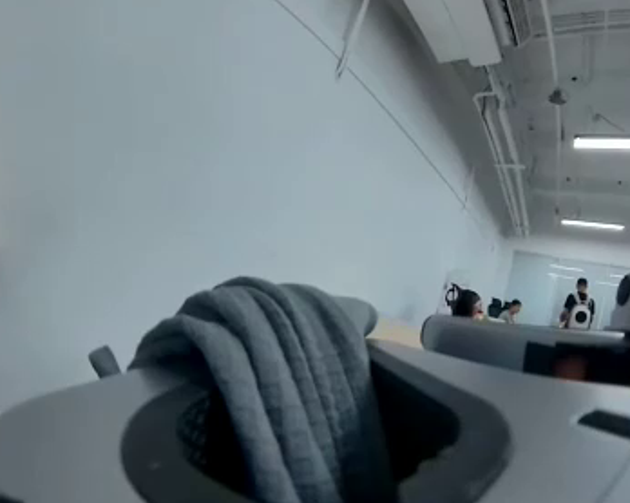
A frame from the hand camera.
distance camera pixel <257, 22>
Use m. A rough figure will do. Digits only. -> 0.9
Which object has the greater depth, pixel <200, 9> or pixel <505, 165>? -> pixel <505, 165>
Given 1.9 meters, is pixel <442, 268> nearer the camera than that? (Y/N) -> N
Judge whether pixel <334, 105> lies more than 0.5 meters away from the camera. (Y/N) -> Y
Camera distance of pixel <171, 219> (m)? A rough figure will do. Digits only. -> 0.8
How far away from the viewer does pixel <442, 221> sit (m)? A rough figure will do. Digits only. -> 2.5
